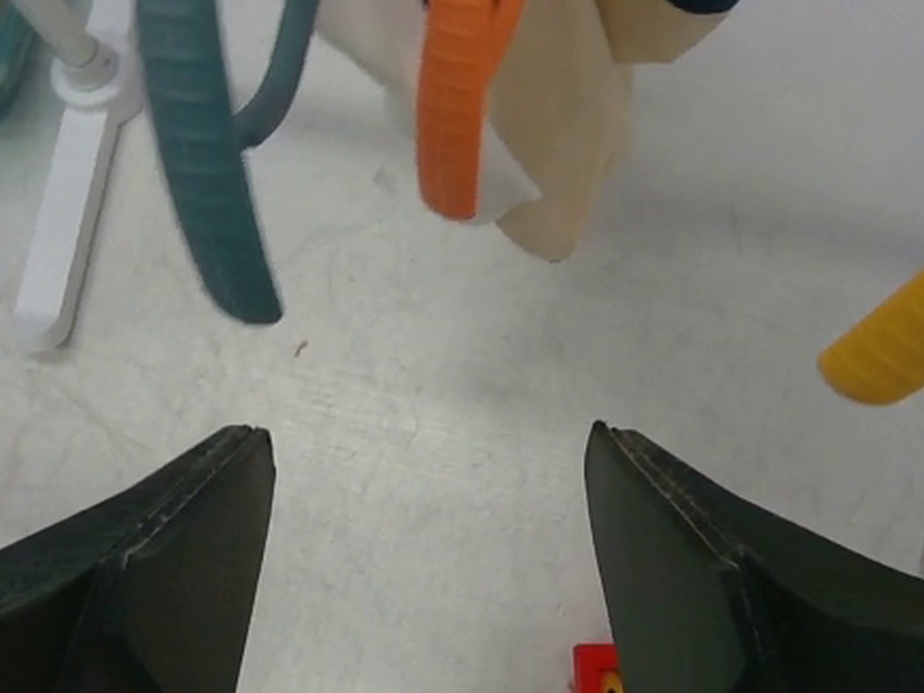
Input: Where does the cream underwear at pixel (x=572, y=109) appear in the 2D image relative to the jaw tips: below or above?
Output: Above.
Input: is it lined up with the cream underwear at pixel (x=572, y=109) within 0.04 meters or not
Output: No.
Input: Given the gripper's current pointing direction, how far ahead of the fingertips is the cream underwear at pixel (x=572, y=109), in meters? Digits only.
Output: 0.155
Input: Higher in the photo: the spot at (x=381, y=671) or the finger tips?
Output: The finger tips.
